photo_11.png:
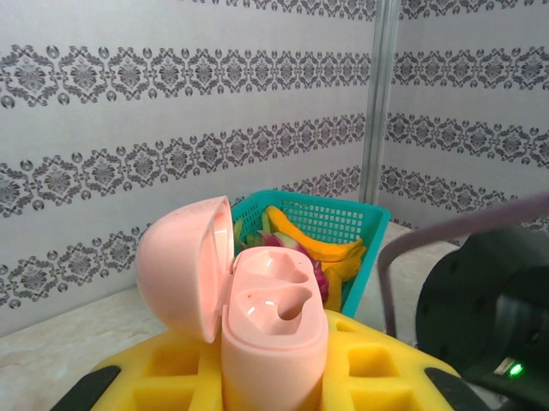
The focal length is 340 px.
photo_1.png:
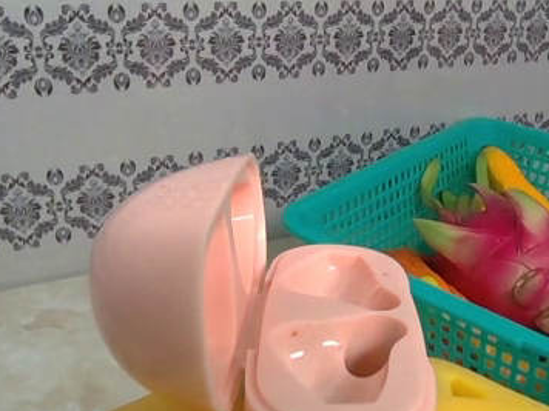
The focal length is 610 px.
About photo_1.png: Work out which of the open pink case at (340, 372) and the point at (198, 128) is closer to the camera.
The open pink case at (340, 372)
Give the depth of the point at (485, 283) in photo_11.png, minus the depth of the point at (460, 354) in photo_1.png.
-25.4 cm
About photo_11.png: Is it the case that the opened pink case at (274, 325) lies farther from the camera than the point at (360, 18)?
No
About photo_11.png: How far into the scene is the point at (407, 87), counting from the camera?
77.0 cm
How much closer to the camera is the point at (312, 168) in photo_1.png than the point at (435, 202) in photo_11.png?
17.4 cm
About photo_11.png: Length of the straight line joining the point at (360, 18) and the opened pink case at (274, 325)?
81.6 cm
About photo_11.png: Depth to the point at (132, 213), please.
54.1 cm
